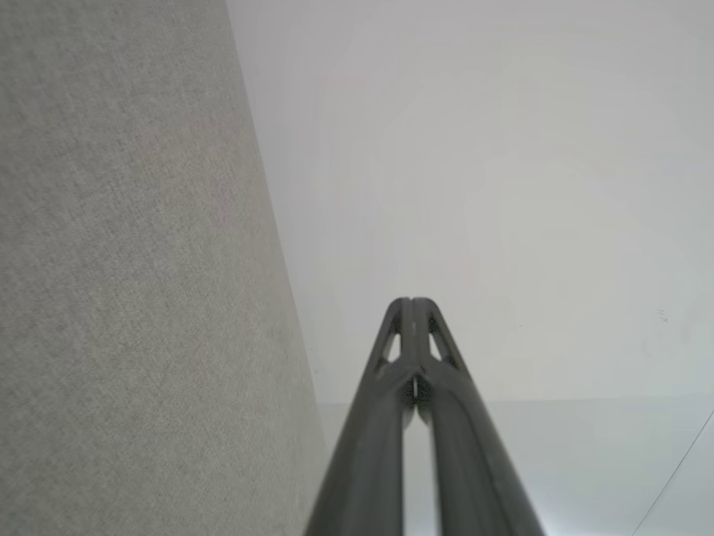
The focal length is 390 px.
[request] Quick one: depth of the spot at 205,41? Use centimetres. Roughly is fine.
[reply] It's roughly 31 cm from the lens.
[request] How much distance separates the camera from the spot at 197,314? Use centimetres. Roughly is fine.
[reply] Close to 27 cm.
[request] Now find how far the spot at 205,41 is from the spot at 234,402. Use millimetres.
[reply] 275 mm or so.
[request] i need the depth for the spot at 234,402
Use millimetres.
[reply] 312 mm from the camera.
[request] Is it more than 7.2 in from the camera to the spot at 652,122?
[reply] Yes
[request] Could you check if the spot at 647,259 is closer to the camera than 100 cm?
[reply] Yes
